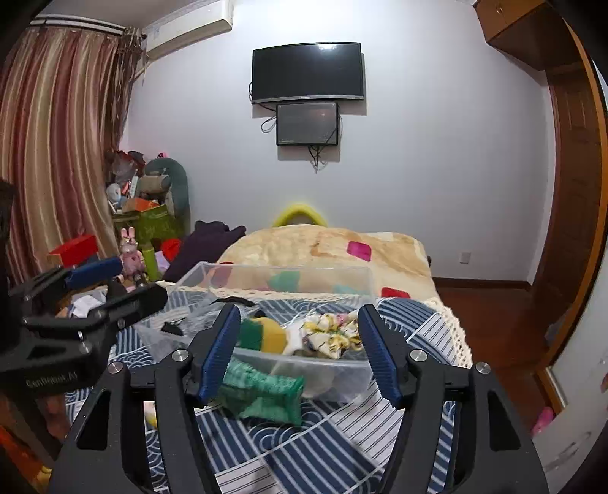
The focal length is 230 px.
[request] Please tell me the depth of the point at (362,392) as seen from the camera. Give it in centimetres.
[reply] 18.4
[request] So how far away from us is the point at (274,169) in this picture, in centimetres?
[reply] 151.9
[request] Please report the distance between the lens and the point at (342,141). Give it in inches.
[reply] 53.6
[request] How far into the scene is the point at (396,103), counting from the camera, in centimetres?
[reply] 118.4
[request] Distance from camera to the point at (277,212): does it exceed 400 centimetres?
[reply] No
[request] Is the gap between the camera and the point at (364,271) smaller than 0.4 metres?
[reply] Yes
